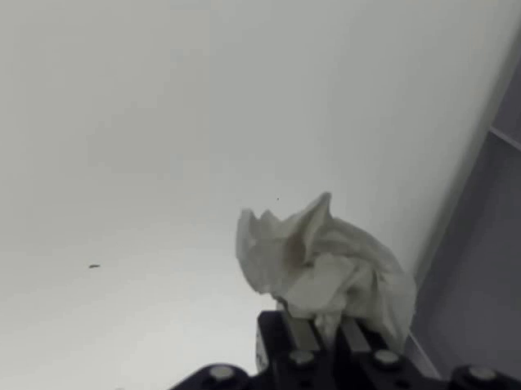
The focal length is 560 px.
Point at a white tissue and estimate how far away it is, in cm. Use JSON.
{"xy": [342, 270], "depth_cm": 15.3}
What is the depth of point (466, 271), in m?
0.397
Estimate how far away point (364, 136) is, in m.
0.370
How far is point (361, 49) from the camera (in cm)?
33.7
